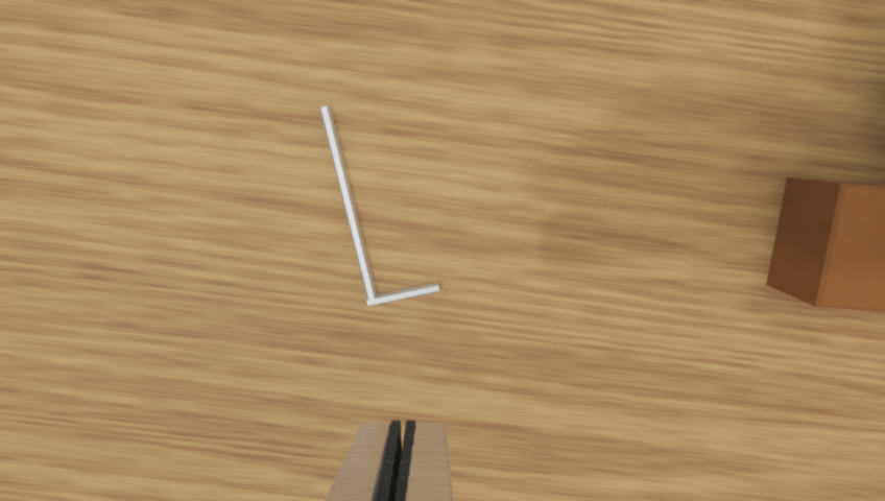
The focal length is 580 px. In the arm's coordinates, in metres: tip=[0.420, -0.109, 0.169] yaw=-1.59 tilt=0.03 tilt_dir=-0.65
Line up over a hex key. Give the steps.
Hex key: pixel (356, 228)
Spot straight below the gripper: (421, 305)
Error right in the picture ~ -0.024 m
Error up in the picture ~ 0.033 m
Picture right, in the arm's axes = (cos(yaw), sin(yaw)) = (cos(-1.59), sin(-1.59)) = (-0.019, -1.000)
Picture up, in the arm's axes = (-sin(yaw), cos(yaw)) = (1.000, -0.019)
Move = error right * picture right + error up * picture up = -0.024 * (-0.019, -1.000) + 0.033 * (1.000, -0.019) = (0.033, 0.023) m
Goal = tip + move = (0.420, -0.109) + (0.033, 0.023) = (0.453, -0.086) m
Distance to move = sqrt(0.033**2 + 0.023**2) = 0.040 m
Lined up already (within 0.02 m)? 0.040 >= 0.02, so no
